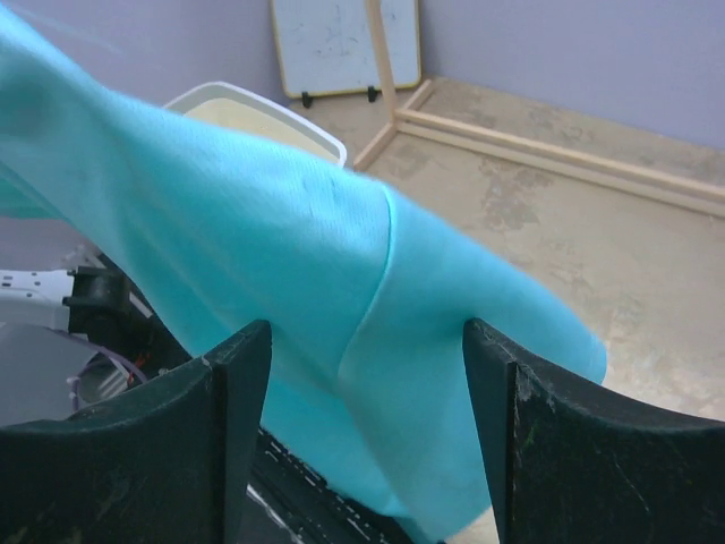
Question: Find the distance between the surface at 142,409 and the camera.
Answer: ~7.3 cm.

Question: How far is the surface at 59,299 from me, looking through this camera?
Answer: ~54.1 cm.

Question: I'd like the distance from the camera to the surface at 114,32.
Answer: ~71.8 cm.

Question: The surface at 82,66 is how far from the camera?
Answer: ~70.3 cm.

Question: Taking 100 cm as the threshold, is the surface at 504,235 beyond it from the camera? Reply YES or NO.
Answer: NO.

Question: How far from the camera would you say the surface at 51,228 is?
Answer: ~78.1 cm.

